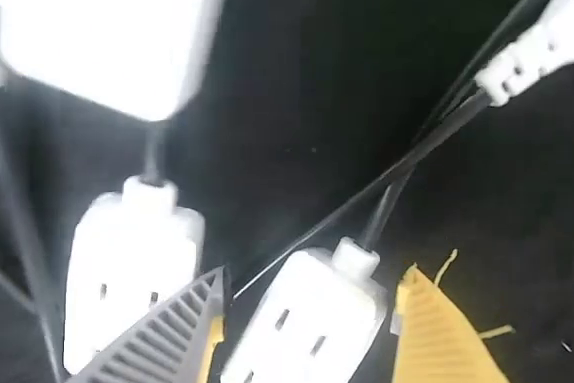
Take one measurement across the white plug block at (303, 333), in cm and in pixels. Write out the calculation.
True span: about 3.3 cm
Edge pixels: (258, 306), (356, 366)
Span in pixels = sqrt((356 - 258)^2 + (366 - 306)^2) = 115 px
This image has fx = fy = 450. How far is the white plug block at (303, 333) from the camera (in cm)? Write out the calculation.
Depth = focal length * true span / span in pixels = 450 * 3.3 / 115 = 12.9 cm
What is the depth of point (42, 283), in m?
0.14
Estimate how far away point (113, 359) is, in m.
0.09
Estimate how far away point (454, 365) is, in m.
0.09
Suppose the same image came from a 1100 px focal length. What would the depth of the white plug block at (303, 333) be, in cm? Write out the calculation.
Depth = focal length * true span / span in pixels = 1100 * 3.3 / 115 = 31.6 cm
